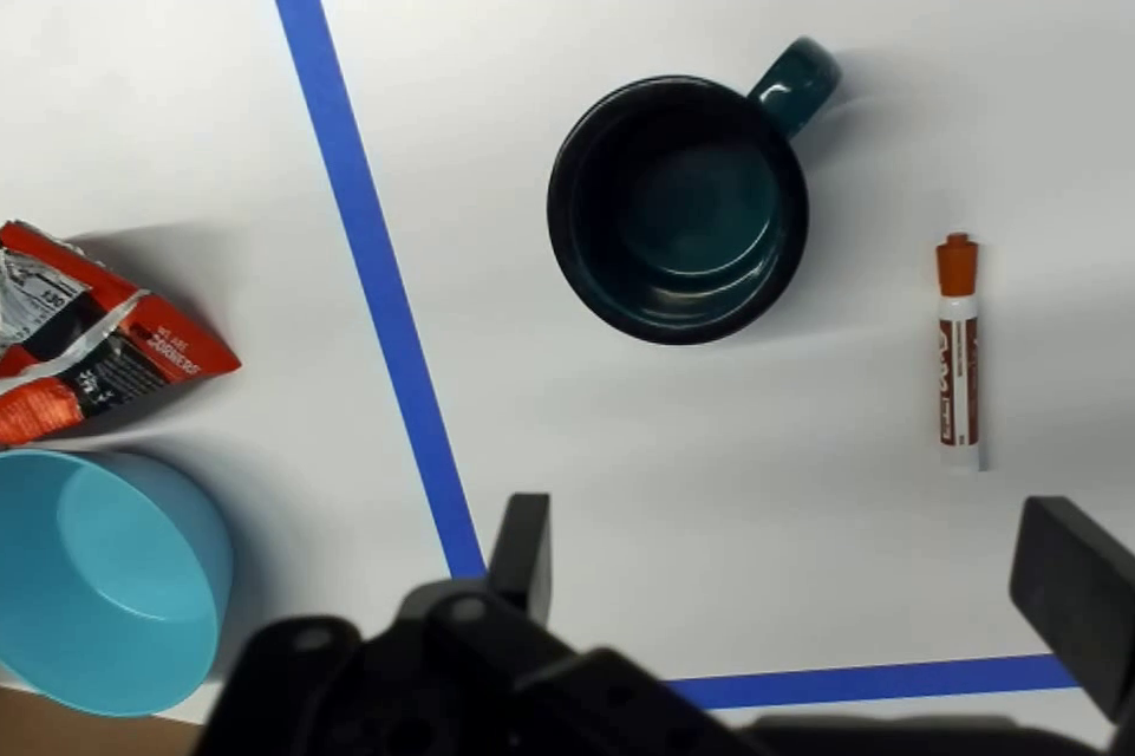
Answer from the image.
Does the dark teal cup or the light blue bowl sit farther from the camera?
The light blue bowl.
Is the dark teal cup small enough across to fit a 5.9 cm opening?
No.
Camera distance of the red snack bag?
44.0 cm.
